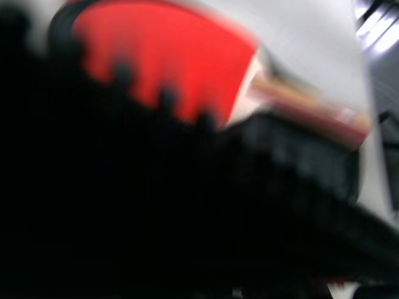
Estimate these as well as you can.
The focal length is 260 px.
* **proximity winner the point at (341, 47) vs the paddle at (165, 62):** paddle at (165, 62)
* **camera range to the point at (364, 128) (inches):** 8.2
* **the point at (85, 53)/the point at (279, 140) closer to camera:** point at (85, 53)
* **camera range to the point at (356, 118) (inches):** 8.5
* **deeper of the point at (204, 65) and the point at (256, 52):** point at (256, 52)
